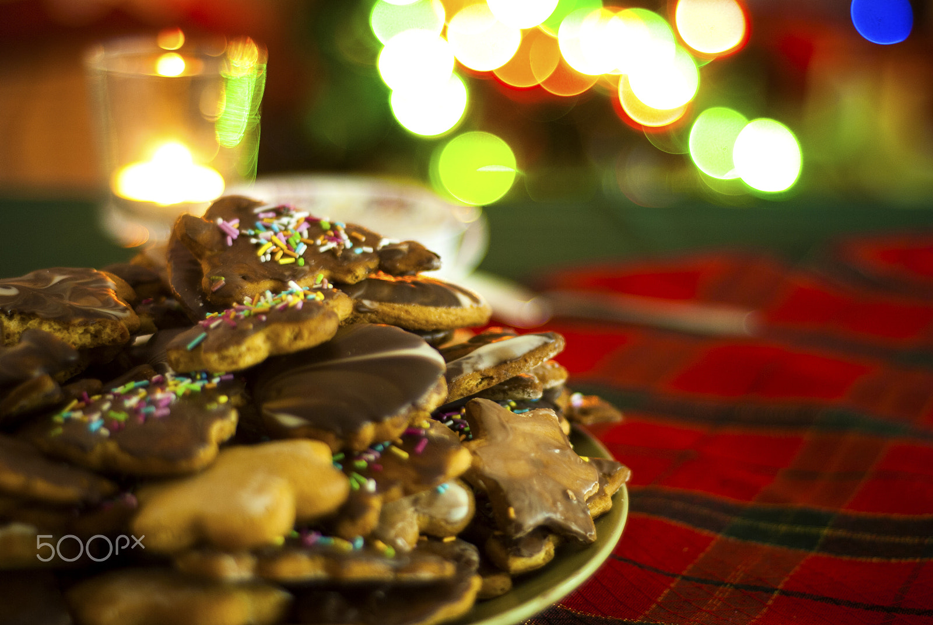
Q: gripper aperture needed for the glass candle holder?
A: Around 7.1 centimeters
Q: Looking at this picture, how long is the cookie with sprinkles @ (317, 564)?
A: Around 5.9 centimeters
